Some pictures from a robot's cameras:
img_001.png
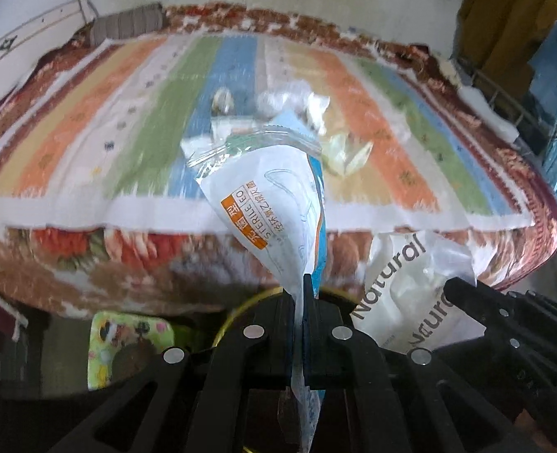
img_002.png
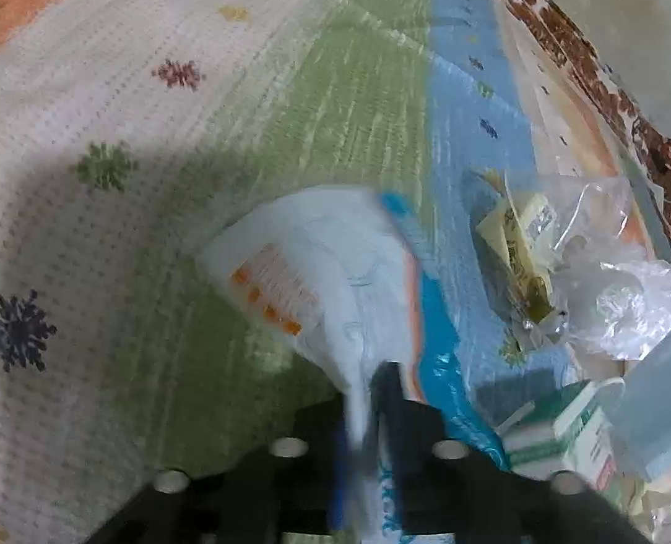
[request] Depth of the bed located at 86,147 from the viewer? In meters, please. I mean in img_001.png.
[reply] 0.327
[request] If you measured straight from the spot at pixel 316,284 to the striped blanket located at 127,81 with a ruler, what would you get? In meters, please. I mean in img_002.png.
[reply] 0.121
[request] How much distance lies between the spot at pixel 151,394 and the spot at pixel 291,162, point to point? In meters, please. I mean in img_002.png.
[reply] 0.108
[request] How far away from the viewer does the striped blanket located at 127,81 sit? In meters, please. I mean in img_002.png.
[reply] 0.132
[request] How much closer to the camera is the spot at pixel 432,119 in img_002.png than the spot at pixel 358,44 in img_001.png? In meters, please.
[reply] 0.676
